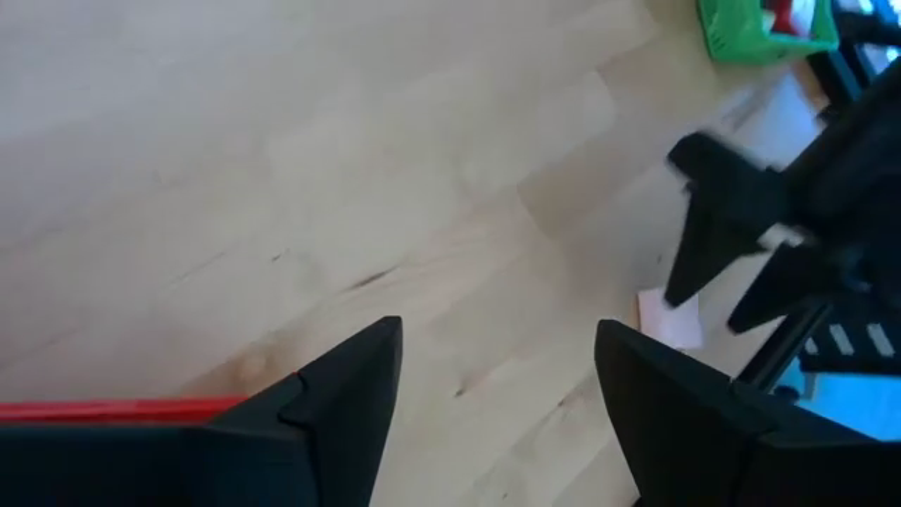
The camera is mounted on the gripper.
forward TCP travel left to the basket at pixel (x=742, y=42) (inches): 14.0
Camera frame vertical offset sign from the tool axis for the basket: up
lateral gap from the fingertips to the basket (inches; count right as positive): 9.8
